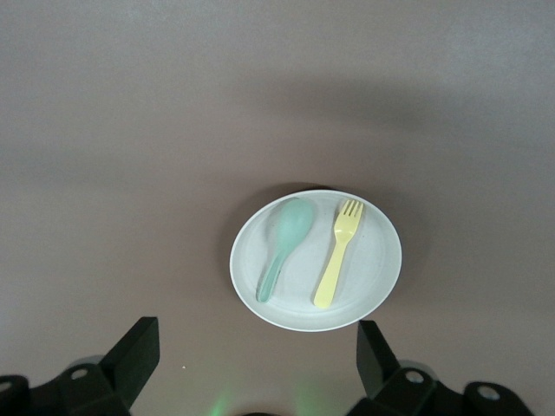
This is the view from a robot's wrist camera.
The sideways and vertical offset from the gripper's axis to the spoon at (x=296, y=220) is 27 mm to the right and 35 mm up.
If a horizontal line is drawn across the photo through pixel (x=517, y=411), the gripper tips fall above it.
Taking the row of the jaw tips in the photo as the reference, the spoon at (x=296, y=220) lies above it.
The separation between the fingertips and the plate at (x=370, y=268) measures 280 mm.
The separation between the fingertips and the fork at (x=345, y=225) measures 239 mm.
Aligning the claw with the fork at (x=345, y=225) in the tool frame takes 84 mm to the right and 27 mm up.
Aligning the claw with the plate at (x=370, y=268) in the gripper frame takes 122 mm to the right and 30 mm down.
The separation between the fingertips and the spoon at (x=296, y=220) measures 208 mm.
